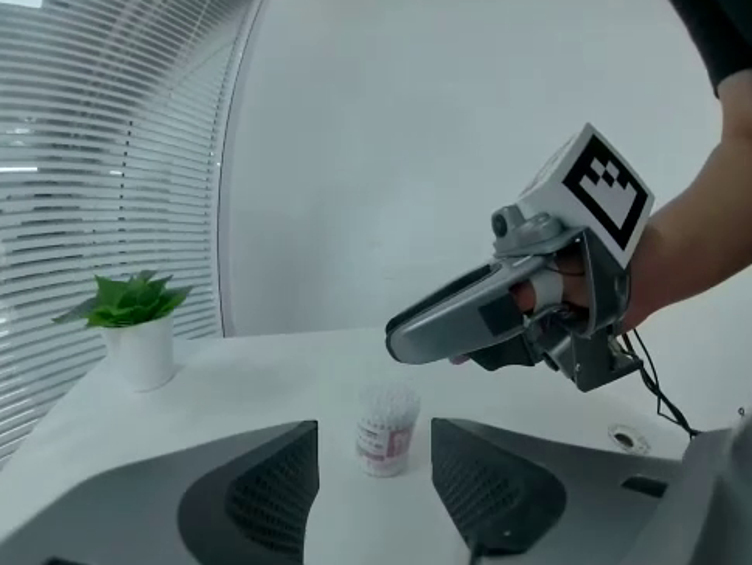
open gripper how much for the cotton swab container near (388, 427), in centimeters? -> 4.3cm
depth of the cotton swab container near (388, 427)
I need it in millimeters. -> 156mm
